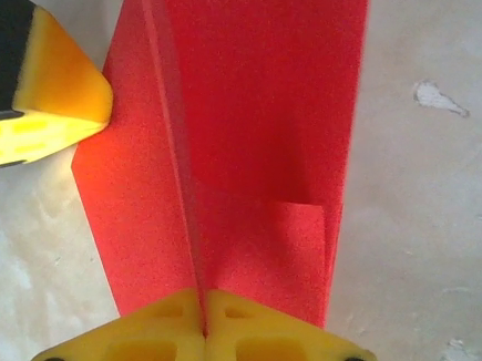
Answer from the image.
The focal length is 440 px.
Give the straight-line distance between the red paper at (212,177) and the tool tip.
0.041 m
